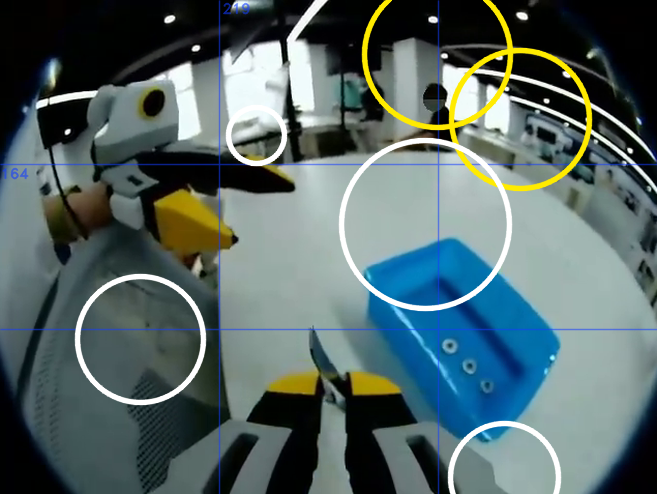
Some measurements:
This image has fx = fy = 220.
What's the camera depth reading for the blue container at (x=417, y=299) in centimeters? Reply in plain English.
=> The camera is 21.3 cm from the blue container at (x=417, y=299).
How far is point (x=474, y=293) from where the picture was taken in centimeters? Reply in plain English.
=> Estimated at 19.0 cm.
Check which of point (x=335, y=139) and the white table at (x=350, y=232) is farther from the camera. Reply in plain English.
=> That's point (x=335, y=139).
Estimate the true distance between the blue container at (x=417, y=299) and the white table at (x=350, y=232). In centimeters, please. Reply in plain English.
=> 14.8 cm
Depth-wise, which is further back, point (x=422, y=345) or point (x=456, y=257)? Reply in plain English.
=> Probably point (x=456, y=257).
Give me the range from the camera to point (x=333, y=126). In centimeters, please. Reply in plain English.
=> Around 184.8 cm.
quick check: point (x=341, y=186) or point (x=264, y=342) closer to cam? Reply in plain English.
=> I'd say point (x=264, y=342).
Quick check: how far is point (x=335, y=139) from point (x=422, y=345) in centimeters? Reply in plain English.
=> Around 242.4 cm.
